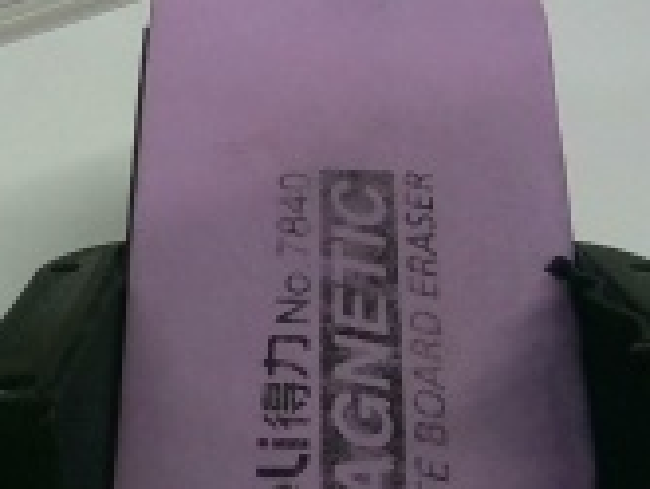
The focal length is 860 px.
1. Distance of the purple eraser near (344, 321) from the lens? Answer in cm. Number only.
8.2
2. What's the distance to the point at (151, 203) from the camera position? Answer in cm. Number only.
8.5
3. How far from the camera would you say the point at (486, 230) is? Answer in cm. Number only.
8.8
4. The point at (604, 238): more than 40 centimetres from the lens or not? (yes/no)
no
